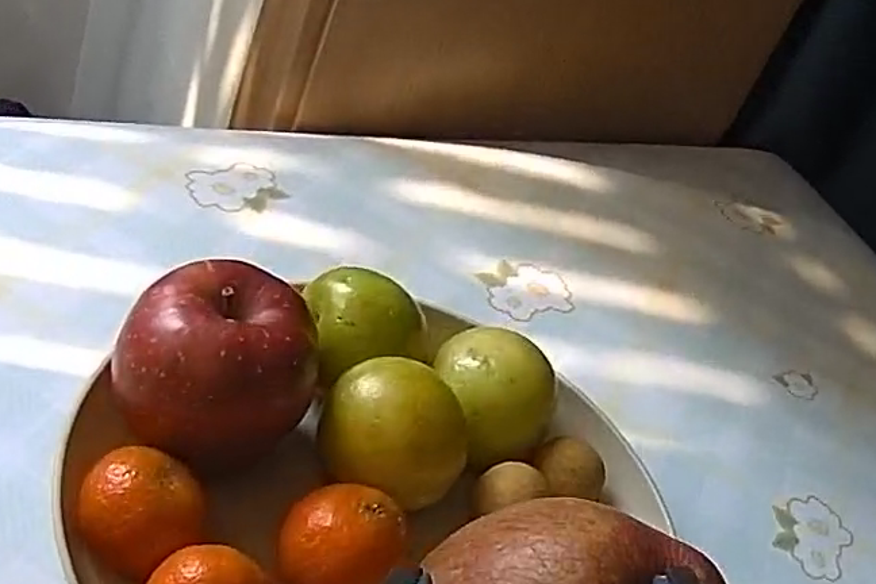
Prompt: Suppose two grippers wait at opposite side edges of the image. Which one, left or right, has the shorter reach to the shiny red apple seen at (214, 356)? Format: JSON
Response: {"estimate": "left"}

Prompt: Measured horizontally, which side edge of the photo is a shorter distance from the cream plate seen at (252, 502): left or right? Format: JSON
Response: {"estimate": "left"}

